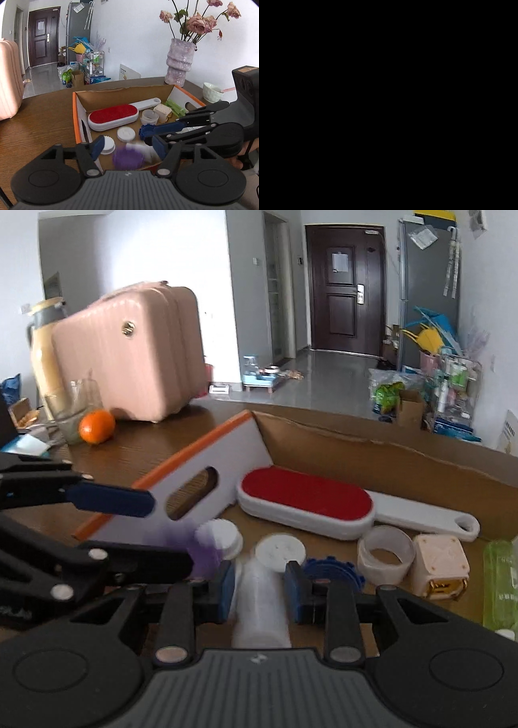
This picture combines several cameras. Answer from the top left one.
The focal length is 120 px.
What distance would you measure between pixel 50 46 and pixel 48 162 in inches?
185.50

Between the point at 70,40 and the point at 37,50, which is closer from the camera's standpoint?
the point at 70,40

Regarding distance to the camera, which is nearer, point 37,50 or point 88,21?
point 88,21

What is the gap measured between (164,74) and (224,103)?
840 millimetres

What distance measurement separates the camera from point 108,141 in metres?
0.232

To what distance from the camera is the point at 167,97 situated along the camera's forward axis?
0.422m

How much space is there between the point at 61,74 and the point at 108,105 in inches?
94.99

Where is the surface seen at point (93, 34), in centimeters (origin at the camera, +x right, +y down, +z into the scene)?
(-77.1, -157.1, 218.2)

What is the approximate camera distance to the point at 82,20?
2.086 meters

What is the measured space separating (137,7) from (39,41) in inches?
154.58

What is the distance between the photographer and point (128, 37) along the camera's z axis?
4.068ft

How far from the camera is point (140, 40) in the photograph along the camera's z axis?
42.72 inches

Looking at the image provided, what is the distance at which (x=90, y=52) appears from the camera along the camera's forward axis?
173.9cm

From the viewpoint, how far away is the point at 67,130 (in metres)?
0.261

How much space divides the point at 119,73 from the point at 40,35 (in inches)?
149.48

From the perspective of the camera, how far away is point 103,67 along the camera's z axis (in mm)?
1969

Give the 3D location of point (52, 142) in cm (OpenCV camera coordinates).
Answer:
(-17.1, 7.9, 22.2)

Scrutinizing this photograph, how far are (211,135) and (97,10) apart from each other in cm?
273.1

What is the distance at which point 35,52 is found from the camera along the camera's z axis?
2.965 m

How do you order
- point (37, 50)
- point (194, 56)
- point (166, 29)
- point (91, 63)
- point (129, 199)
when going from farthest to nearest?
point (37, 50) > point (91, 63) > point (166, 29) > point (194, 56) > point (129, 199)

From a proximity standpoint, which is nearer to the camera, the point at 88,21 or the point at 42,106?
the point at 42,106

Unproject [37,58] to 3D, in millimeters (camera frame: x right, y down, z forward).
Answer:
(-3291, -1778, 3119)

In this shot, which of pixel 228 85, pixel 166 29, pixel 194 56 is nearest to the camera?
pixel 228 85
